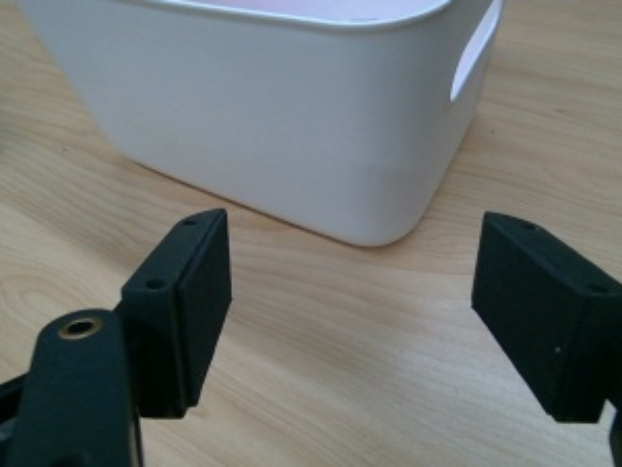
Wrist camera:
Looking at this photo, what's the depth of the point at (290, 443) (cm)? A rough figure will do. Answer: around 21 centimetres
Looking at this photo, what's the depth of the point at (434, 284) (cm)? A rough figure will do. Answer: around 25 centimetres
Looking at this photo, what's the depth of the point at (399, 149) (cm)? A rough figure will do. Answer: around 20 centimetres
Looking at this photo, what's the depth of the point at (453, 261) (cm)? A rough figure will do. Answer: around 26 centimetres
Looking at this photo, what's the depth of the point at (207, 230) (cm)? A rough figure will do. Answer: around 9 centimetres
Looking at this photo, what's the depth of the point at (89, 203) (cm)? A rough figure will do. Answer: around 32 centimetres
